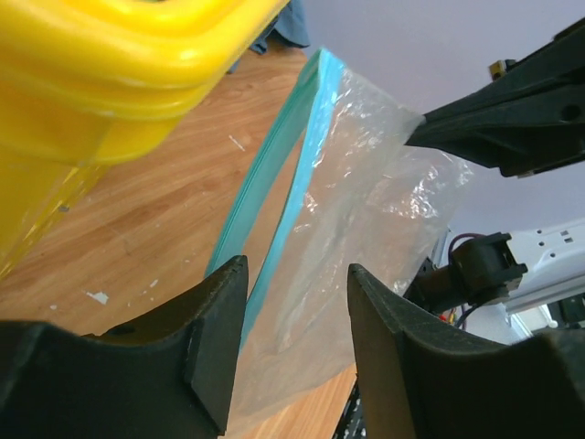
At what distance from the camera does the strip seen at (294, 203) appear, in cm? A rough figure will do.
Close to 15 cm.
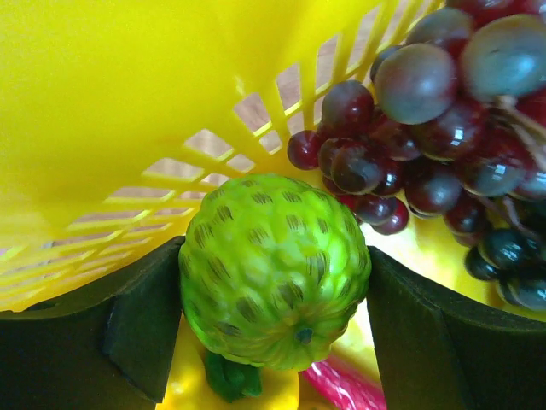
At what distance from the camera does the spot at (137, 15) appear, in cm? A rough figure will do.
Close to 5 cm.
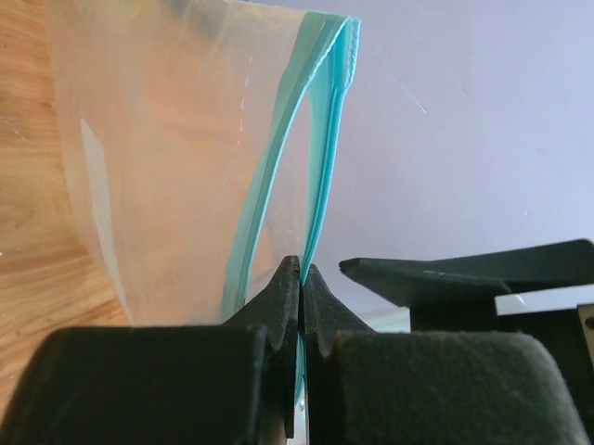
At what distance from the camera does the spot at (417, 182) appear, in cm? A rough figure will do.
Close to 68 cm.
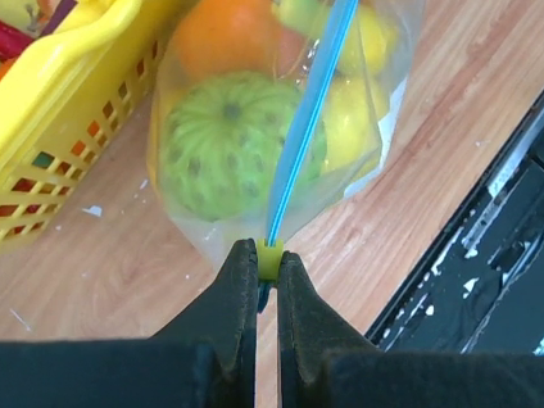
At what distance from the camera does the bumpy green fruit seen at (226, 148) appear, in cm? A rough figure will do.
Close to 20 cm.
